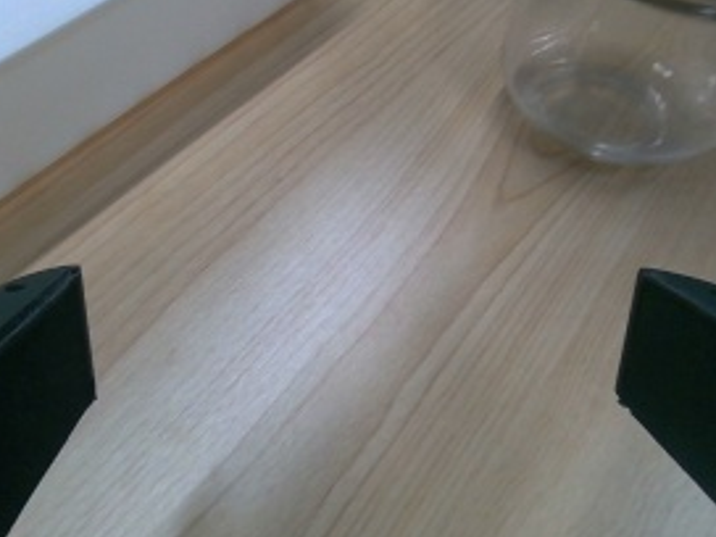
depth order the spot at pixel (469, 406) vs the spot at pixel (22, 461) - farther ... spot at pixel (469, 406)
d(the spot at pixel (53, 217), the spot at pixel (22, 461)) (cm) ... 12.5
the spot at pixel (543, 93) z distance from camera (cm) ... 19.8
